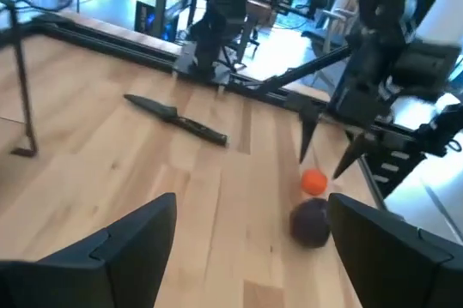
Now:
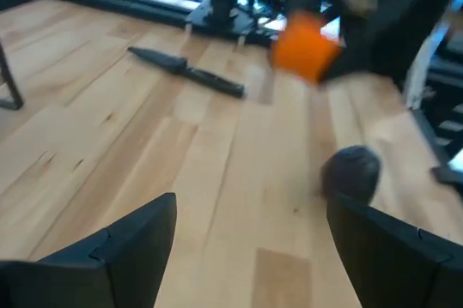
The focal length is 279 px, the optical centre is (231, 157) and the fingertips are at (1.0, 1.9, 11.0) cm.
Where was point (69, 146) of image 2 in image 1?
[83, 193]
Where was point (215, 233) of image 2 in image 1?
[210, 271]
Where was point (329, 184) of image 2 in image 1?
[296, 228]
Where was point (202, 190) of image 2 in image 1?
[198, 233]
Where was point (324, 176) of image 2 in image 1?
[292, 220]
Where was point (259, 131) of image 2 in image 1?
[241, 179]
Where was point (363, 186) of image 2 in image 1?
[321, 233]
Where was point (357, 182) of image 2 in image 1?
[316, 229]
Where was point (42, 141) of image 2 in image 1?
[59, 188]
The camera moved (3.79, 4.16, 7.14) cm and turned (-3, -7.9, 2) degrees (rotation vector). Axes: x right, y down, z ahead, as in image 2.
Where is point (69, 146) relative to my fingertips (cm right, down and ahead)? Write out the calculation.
Match in image 1: (83, 193)
Lens distortion: small
Corrected for the turn = (83, 193) rotated by (3, 7.9, -2) degrees = (131, 181)
Shift in x = 131 - 69 = 62 px
Pixels from centre = 131 - 231 = -100 px
Depth = (focal length · move right - pixels from centre · move ahead) / shift = (279 · 3.79 - (-100) · 7.14) / 62 = (1057.41 - (-714)) / 62 = 1771.41 / 62 = 28.6 cm
Right of the camera ≈ -16.9 cm
Down from the camera ≈ -1.1 cm
From the fingertips = (right, down, depth) - fingertips = (-16.9, -1.1, 28.6) - (1.0, 1.9, 11.0) = (-17.9, -3.0, 17.6) cm
Between the fingers? no
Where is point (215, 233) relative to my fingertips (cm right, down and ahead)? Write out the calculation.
Match in image 1: (210, 271)
Lens distortion: small
Corrected for the turn = (210, 271) rotated by (3, 7.9, -2) degrees = (252, 254)
Shift in x = 252 - 215 = 37 px
Pixels from centre = 252 - 231 = 21 px
Depth = (focal length · move right - pixels from centre · move ahead) / shift = (279 · 3.79 - 21 · 7.14) / 37 = (1057.41 - 149.94) / 37 = 907.47 / 37 = 24.5 cm
Right of the camera = (x - centre x) · depth / focal length = (215 - 231) · 24.5 / 279 = -1.4 cm
Down from the camera = (y - centre y) · depth / focal length = (233 - 157) · 24.5 / 279 = 6.7 cm
From the fingertips = (right, down, depth) - fingertips = (-1.4, 6.7, 24.5) - (1.0, 1.9, 11.0) = (-2.4, 4.8, 13.5) cm
Between the fingers? no
